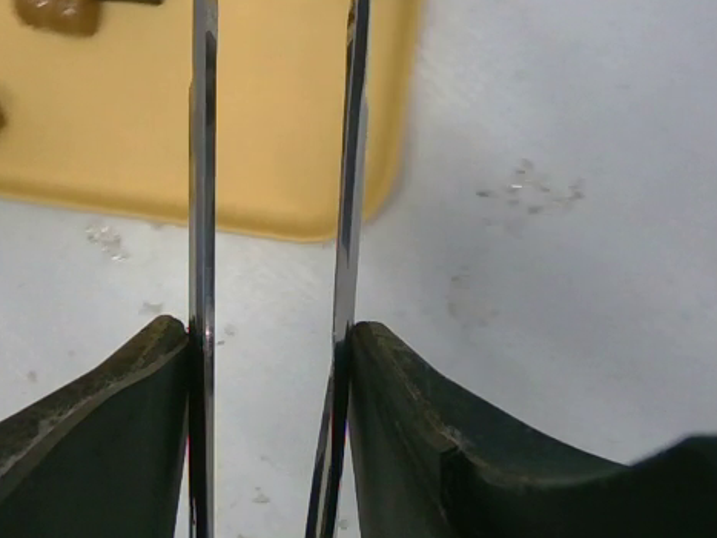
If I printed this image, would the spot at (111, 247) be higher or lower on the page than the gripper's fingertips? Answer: higher
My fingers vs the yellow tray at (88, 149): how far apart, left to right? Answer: left by 7.7 cm
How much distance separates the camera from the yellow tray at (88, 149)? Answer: 27.7 cm
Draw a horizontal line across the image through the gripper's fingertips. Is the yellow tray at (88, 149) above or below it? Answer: above
